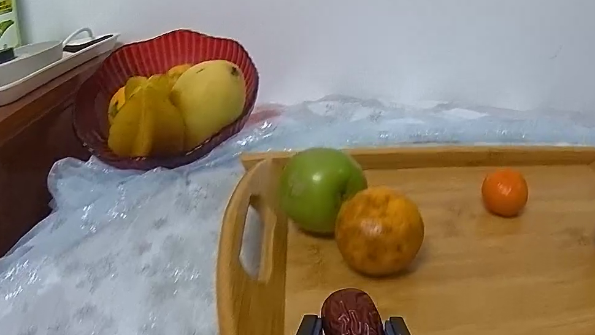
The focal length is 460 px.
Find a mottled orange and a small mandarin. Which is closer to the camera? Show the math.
Mottled orange: pixel (378, 231), depth ≈ 25.6 cm
Small mandarin: pixel (504, 192), depth ≈ 32.7 cm
Depths: 25.6 < 32.7
Closer: mottled orange
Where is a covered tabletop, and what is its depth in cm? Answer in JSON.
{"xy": [70, 284], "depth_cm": 28.7}
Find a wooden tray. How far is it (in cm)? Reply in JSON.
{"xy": [512, 302], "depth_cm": 26.0}
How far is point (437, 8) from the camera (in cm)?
63.3
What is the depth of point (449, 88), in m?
0.700
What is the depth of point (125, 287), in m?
0.283
